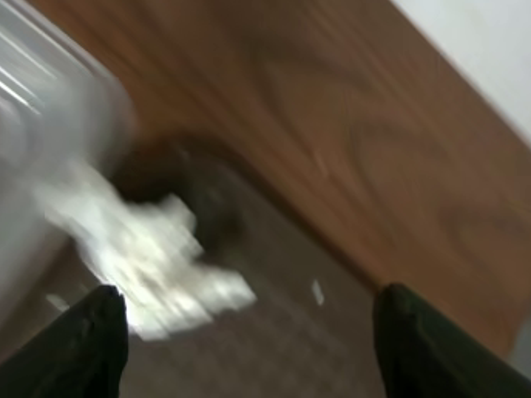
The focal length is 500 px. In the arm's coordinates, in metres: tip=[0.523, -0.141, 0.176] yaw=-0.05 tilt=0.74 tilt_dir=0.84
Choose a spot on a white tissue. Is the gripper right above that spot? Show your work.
White tissue: at (138, 246)
Spot straight below the gripper: (64, 228)
Offset right in the image ≈ 0.032 m
Offset up in the image ≈ -0.008 m
Image right, in the arm's axes = (cos(yaw), sin(yaw)) = (cos(-0.05), sin(-0.05)) = (0.999, -0.050)
Image up, in the arm's axes = (-sin(yaw), cos(yaw)) = (0.050, 0.999)
Move = offset right × image right + offset up × image up = 0.032 × (0.999, -0.050) + (-0.008) × (0.050, 0.999) = (0.032, -0.010) m
Target = tip + move = (0.523, -0.141) + (0.032, -0.010) = (0.555, -0.151) m
Length of the move = √(0.032² + (-0.010)²) = 0.034 m
Lined up (within 0.02 m)? 0.034 ≥ 0.02, so no
